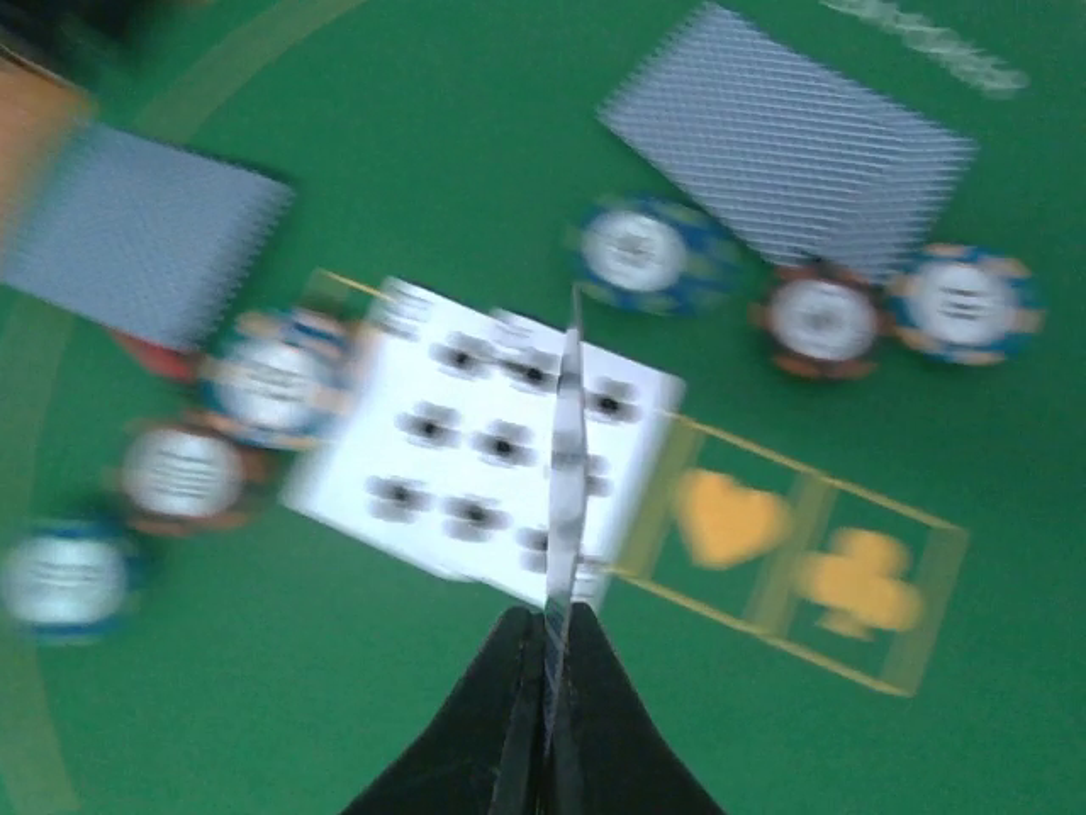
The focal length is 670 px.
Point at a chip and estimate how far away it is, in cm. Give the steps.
Pixel: (654, 255)
Edge pixels: (645, 312), (660, 199)
Size in pixels = √((660 − 645)² + (312 − 199)²) = 114 px
Physical size ≈ 4.0 cm
Depth = focal length × physical size ÷ size in pixels = 670 × 4.0 ÷ 114 = 23.5 cm
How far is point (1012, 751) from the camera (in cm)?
19.8
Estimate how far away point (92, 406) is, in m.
0.24
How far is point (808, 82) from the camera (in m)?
0.24
